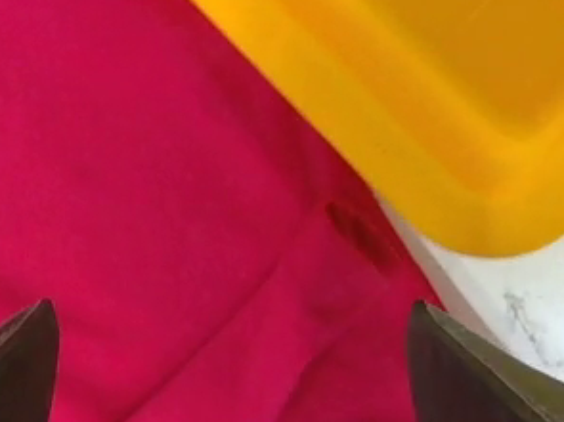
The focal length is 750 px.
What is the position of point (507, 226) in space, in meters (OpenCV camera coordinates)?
(0.039, 0.003, 0.131)

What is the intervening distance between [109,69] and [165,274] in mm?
65

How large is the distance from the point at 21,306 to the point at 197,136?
0.302 ft

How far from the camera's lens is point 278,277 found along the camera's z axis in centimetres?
21.6

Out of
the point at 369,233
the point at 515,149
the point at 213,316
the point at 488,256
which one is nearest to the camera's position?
the point at 488,256

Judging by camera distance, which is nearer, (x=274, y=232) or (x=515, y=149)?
(x=515, y=149)

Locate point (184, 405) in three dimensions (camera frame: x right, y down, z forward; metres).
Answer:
(-0.031, 0.061, 0.233)

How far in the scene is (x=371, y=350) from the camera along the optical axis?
0.208 metres

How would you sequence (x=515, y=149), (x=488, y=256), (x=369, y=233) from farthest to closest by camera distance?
(x=369, y=233)
(x=515, y=149)
(x=488, y=256)

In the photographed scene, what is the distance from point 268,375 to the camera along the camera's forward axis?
0.221m

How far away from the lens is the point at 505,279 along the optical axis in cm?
19.3

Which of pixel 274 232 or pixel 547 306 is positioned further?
pixel 274 232

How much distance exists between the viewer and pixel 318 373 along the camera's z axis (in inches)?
8.46

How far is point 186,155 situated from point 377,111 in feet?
0.313

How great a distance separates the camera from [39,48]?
0.237 metres

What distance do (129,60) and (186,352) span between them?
9.2cm

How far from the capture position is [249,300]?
0.723 feet

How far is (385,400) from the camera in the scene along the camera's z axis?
208 millimetres

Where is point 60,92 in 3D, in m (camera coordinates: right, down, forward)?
(-0.071, -0.038, 0.237)

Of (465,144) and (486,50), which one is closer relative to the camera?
(465,144)

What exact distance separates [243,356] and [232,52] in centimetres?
8.9

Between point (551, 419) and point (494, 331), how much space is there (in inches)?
4.23

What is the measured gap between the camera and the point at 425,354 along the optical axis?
14.1cm
